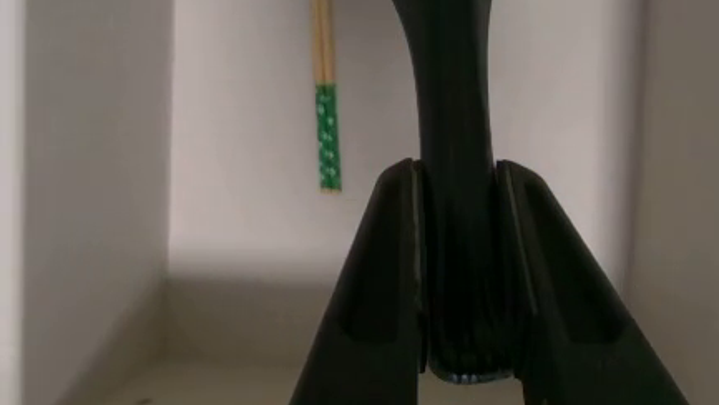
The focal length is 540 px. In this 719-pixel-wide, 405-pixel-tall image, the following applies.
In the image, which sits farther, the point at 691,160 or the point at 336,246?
the point at 336,246

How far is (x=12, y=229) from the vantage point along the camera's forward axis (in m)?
0.26

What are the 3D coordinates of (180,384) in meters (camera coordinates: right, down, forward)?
(-0.110, 0.113, 0.354)

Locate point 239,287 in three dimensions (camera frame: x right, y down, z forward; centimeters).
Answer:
(-8.2, 6.0, 39.3)

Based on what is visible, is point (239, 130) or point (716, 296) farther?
point (239, 130)

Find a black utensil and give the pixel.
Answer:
(447, 43)

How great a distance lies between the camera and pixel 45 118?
0.28m

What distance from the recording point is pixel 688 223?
0.870 ft

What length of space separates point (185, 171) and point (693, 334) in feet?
1.08

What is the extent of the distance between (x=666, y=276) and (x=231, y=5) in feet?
1.08

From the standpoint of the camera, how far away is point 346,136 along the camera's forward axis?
1.237 feet

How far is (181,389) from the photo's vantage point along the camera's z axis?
34.6cm

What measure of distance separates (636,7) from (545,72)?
0.07 meters

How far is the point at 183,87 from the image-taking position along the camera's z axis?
1.284 feet

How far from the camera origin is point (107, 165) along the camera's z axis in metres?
0.33

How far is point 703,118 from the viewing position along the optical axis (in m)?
0.26

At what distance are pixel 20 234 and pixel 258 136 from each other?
16.0cm
